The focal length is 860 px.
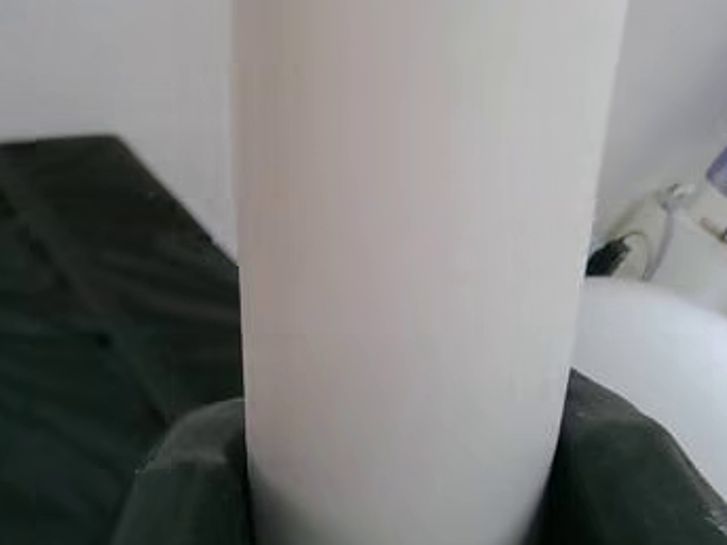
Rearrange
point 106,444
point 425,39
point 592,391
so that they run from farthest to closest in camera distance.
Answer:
point 106,444 → point 592,391 → point 425,39

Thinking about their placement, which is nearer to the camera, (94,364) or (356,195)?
(356,195)

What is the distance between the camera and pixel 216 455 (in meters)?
0.077

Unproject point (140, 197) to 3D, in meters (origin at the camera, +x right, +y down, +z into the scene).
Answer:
(-0.145, -0.049, 0.553)

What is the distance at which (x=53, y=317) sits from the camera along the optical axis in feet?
1.467

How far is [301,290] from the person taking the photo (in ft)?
0.222

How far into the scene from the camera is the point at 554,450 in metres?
0.079

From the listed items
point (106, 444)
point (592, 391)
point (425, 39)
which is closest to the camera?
point (425, 39)

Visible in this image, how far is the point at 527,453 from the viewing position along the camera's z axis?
74 mm

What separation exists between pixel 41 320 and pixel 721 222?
1.226m

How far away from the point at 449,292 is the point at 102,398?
1.256 feet

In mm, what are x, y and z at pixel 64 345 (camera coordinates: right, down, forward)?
(-155, 38, 434)

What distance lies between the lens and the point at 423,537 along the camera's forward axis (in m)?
0.072

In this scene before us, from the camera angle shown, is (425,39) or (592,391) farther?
(592,391)

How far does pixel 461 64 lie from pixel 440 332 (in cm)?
2.0

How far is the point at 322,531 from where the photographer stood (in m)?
0.073

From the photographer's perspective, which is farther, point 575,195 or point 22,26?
point 22,26

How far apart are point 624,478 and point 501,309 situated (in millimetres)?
18

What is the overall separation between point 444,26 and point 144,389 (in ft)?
1.315

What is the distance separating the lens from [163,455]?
0.078 metres

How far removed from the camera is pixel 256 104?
67 millimetres

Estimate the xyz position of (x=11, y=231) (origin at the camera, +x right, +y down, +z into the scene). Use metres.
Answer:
(-0.200, -0.024, 0.477)
